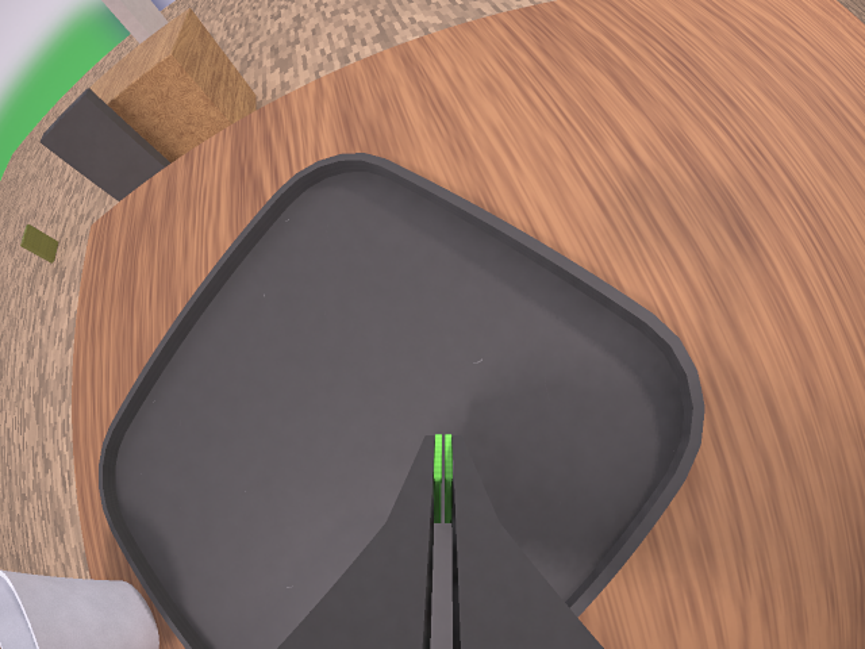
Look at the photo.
the spot at pixel column 802, row 262 left/right of gripper: right
left-right and up-down from the tool axis to the tray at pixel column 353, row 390: left: 4 cm / up: 0 cm
L/R of the spot at pixel column 677, row 64 w.r.t. gripper: right
sensor-to-cup distance: 11 cm
measured fingertip distance to the spot at pixel column 264, row 379: 9 cm
hand-cam up/down offset from the tool axis to the spot at pixel column 677, row 64: up: 17 cm
the cup horizontal side vs hand: left
